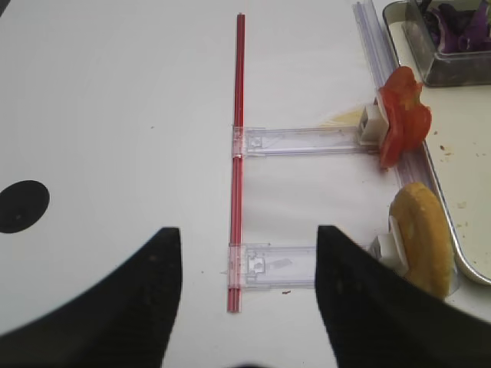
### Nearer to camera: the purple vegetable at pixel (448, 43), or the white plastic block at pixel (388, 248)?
white plastic block

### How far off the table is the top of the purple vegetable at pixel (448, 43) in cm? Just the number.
3.1

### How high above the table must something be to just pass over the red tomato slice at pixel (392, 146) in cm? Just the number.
4.9

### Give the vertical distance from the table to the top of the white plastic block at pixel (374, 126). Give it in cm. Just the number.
4.7

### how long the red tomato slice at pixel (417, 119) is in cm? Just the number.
4.0

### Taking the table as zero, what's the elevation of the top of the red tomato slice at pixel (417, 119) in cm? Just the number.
5.5

